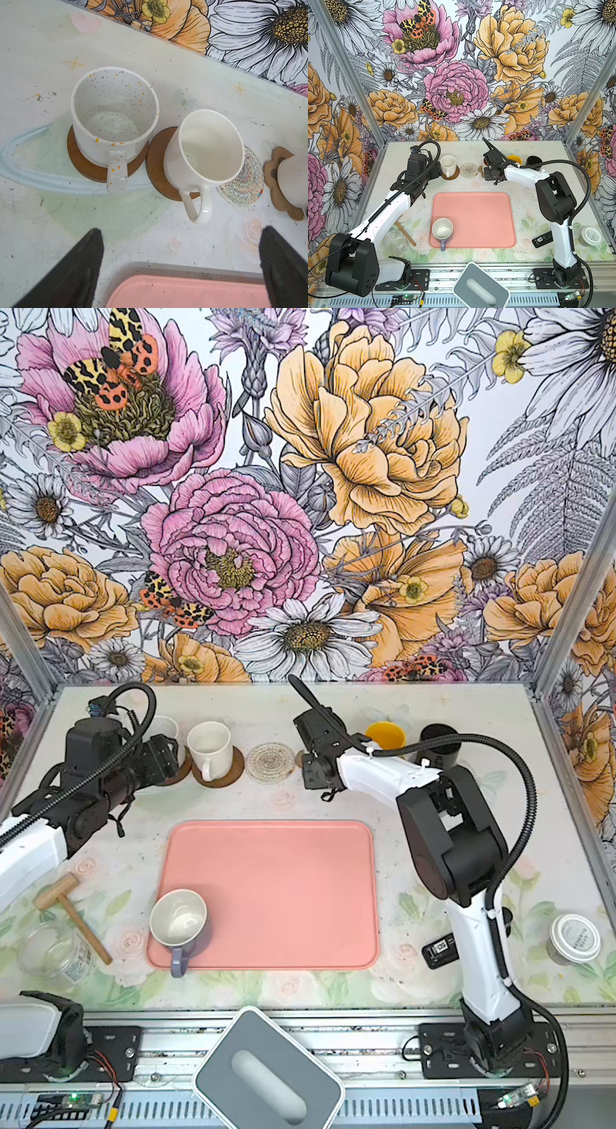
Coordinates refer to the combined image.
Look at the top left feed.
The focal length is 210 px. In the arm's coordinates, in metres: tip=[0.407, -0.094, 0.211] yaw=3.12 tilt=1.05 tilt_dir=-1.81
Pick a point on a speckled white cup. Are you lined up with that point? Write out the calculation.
Speckled white cup: at (114, 118)
Going straight down, the gripper lands at: (124, 252)
Error right in the picture: about -0.038 m
Error up in the picture: about 0.155 m
Picture right, in the arm's axes = (cos(yaw), sin(yaw)) = (cos(3.12), sin(3.12)) = (-1.000, 0.022)
Picture up, in the arm's axes = (-sin(yaw), cos(yaw)) = (-0.022, -1.000)
Move = error right * picture right + error up * picture up = -0.038 * (-1.000, 0.022) + 0.155 * (-0.022, -1.000) = (0.035, -0.156) m
Goal = tip + move = (0.407, -0.094) + (0.035, -0.156) = (0.442, -0.250) m
Distance to move = sqrt(0.035^2 + (-0.156)^2) = 0.160 m
Lined up (within 0.02 m)? 0.160 >= 0.02, so no
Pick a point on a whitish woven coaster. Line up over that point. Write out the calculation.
Whitish woven coaster: at (244, 184)
Going straight down, the gripper lands at: (124, 252)
Error right in the picture: about 0.187 m
Error up in the picture: about 0.092 m
Picture right, in the arm's axes = (cos(yaw), sin(yaw)) = (cos(3.12), sin(3.12)) = (-1.000, 0.022)
Picture up, in the arm's axes = (-sin(yaw), cos(yaw)) = (-0.022, -1.000)
Move = error right * picture right + error up * picture up = 0.187 * (-1.000, 0.022) + 0.092 * (-0.022, -1.000) = (-0.189, -0.088) m
Goal = tip + move = (0.407, -0.094) + (-0.189, -0.088) = (0.218, -0.182) m
Distance to move = sqrt((-0.189)^2 + (-0.088)^2) = 0.208 m
Lined up already (within 0.02 m)? 0.208 >= 0.02, so no
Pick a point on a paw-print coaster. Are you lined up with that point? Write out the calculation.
Paw-print coaster: at (283, 200)
Going straight down, the gripper lands at: (124, 252)
Error right in the picture: about 0.265 m
Error up in the picture: about 0.073 m
Picture right, in the arm's axes = (cos(yaw), sin(yaw)) = (cos(3.12), sin(3.12)) = (-1.000, 0.022)
Picture up, in the arm's axes = (-sin(yaw), cos(yaw)) = (-0.022, -1.000)
Move = error right * picture right + error up * picture up = 0.265 * (-1.000, 0.022) + 0.073 * (-0.022, -1.000) = (-0.267, -0.067) m
Goal = tip + move = (0.407, -0.094) + (-0.267, -0.067) = (0.140, -0.161) m
Distance to move = sqrt((-0.267)^2 + (-0.067)^2) = 0.275 m
Lined up (within 0.02 m)? 0.275 >= 0.02, so no
